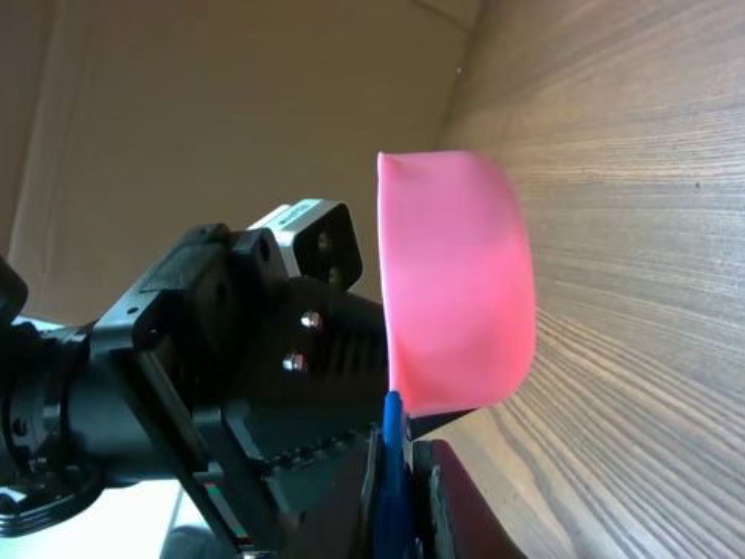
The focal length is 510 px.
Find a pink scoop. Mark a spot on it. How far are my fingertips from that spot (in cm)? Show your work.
Where the fingertips would meet: at (400, 463), depth ~ 9.5 cm
Pink scoop: at (453, 230), depth ~ 11.0 cm
Ahead = object depth - fingertip depth = 11.0 - 9.5 = 1.5 cm
Right of the fingertips ~ 1.2 cm
Down from the fingertips ~ -4.5 cm
Straight-line distance = sqrt(ahead**2 + right**2 + down**2) = sqrt(1.5**2 + 1.2**2 + (-4.5)**2) = 4.9 cm
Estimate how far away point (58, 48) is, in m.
0.695
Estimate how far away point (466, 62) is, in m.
0.840
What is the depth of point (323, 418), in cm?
13.7
